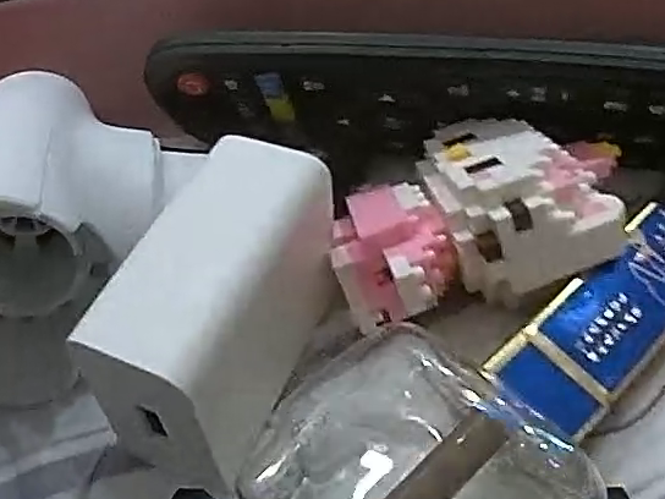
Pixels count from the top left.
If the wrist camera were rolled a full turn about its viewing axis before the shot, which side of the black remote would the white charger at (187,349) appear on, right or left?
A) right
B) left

B)

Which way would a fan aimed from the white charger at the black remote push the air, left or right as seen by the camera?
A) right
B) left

A)

